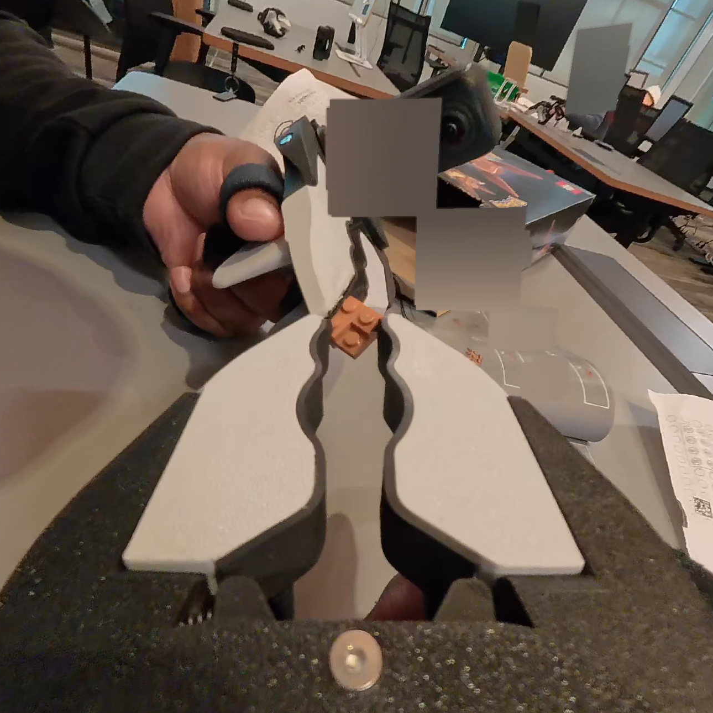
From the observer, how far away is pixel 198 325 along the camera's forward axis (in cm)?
25.1

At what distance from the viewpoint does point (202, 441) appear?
83mm

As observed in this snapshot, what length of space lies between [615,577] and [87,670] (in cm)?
6.9

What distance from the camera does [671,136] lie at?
279.9cm

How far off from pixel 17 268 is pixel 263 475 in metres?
0.277

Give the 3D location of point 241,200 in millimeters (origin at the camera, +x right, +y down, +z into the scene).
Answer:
(-47, -63, 179)

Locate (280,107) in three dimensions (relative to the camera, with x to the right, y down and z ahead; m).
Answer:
(-0.075, -0.243, 0.433)

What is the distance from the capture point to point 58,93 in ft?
0.911

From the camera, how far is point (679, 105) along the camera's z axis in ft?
10.360

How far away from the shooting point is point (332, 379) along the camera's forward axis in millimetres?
278

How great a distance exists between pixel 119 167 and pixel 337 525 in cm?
23.8

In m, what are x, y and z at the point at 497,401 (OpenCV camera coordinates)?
(0.030, 0.010, 0.094)

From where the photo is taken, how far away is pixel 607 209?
260.1 cm

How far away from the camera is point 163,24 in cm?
165.6

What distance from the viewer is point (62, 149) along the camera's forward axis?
271mm

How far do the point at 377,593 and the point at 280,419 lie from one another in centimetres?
13.5

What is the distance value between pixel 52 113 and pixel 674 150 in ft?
11.372
